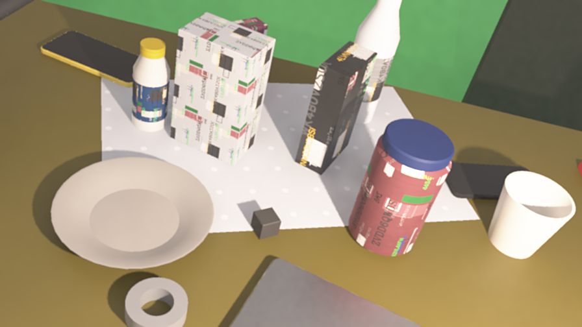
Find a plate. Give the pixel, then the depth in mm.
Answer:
(132, 213), 646 mm

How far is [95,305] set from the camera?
0.552 metres

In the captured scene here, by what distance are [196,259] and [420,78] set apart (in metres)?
1.960

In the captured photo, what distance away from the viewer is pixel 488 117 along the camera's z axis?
97.2 centimetres

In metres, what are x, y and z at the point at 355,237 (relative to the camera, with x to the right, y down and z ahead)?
(0.076, 0.087, 0.678)

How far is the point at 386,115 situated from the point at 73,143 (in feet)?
1.534

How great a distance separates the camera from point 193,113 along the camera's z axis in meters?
0.726

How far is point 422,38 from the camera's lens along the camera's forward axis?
271.6 centimetres

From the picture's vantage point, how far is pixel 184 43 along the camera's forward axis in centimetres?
67.4

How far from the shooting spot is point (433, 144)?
2.000 ft

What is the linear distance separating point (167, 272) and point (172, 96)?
0.323 m

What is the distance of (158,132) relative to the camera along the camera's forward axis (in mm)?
769

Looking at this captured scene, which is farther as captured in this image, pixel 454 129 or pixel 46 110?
pixel 454 129

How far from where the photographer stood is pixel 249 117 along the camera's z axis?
72.6cm

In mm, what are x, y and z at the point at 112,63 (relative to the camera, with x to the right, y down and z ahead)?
(-266, -150, 860)

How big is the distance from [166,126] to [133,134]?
0.048 metres

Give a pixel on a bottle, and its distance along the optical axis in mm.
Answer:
[151,86], 722 mm

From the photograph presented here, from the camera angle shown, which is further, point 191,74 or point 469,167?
point 469,167

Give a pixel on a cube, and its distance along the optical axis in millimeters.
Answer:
(265, 223), 645 millimeters
